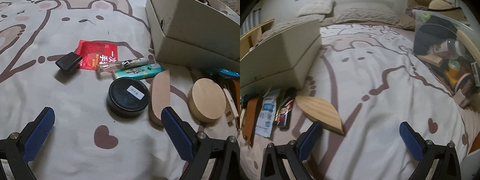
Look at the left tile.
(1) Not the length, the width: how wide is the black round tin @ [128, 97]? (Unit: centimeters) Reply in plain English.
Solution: It measures about 4.7 cm.
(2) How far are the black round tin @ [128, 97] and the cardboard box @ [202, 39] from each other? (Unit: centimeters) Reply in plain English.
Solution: Roughly 15.0 cm.
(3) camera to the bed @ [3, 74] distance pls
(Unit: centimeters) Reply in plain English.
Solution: It's roughly 14.7 cm from the lens.
